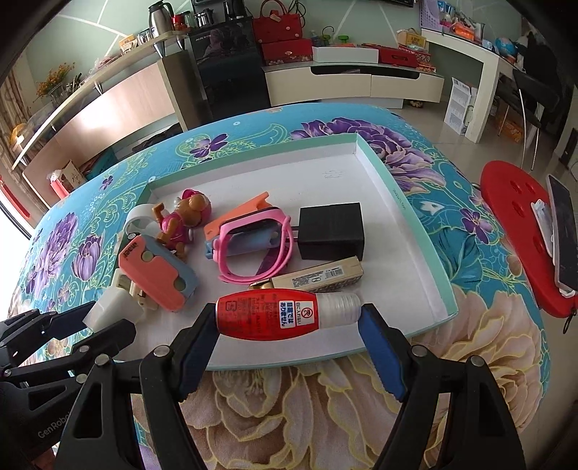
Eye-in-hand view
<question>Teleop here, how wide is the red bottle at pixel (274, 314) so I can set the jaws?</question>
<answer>around 1 in</answer>
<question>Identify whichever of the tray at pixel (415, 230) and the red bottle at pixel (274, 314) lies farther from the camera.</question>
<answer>the tray</answer>
